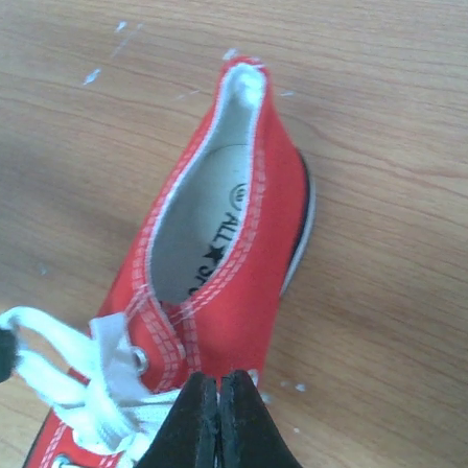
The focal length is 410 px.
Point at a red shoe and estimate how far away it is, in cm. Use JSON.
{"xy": [189, 306], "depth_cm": 13.3}
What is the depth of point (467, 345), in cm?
16.0
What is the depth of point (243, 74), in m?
0.13
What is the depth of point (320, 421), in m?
0.17
